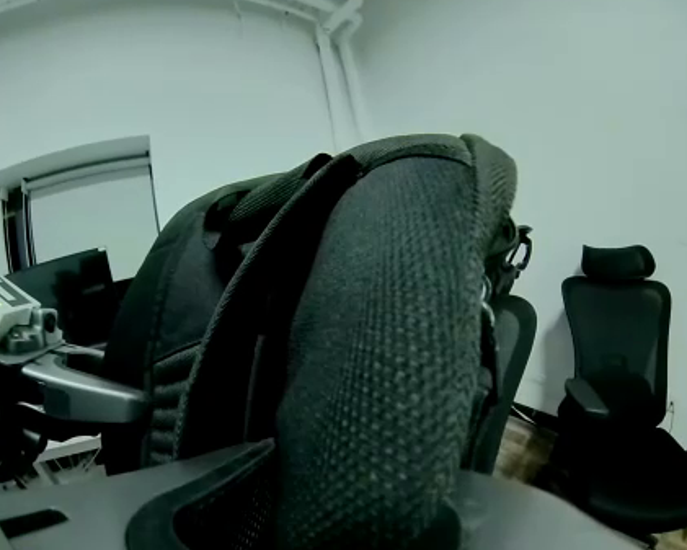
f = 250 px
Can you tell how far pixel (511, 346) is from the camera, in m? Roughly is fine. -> 0.55
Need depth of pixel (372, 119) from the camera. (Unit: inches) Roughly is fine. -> 69
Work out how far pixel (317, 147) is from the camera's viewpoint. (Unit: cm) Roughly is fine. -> 162
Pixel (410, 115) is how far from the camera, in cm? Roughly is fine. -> 157
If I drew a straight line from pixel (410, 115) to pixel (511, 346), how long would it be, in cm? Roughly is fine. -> 160
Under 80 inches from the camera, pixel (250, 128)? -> Yes.
